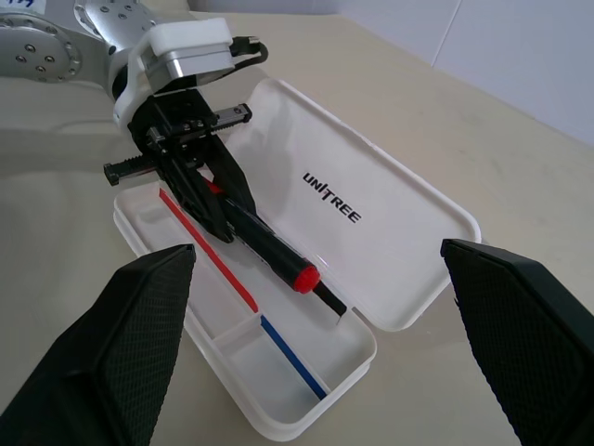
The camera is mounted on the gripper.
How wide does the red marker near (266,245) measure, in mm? Maybe 18 mm.
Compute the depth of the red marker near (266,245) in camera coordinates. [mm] I'd say 243 mm.
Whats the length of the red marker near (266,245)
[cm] Maybe 9.0 cm.
